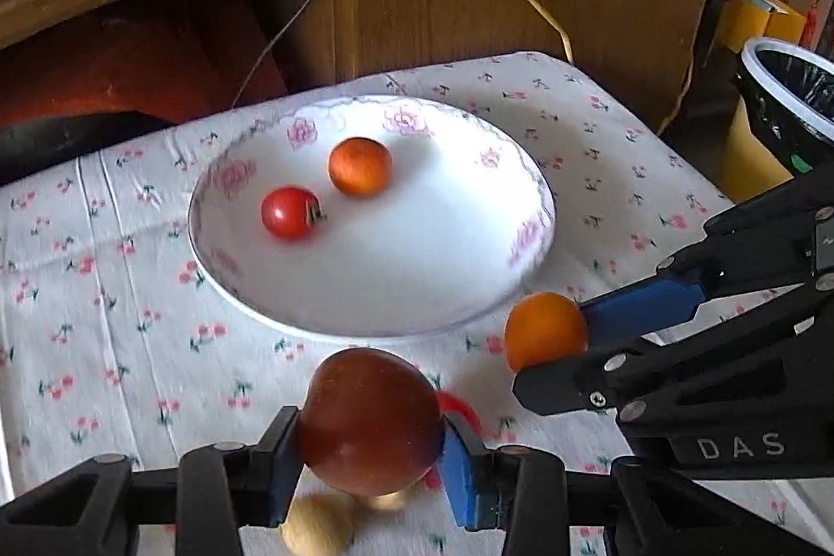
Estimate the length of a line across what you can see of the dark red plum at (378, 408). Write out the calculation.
Actual size: about 4.0 cm
Endpoints: (350, 496), (395, 356)
Size in pixels = sqrt((395 - 350)^2 + (496 - 356)^2) = 147 px
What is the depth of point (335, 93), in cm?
36.4
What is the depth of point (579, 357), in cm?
15.6
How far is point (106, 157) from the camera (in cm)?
32.3
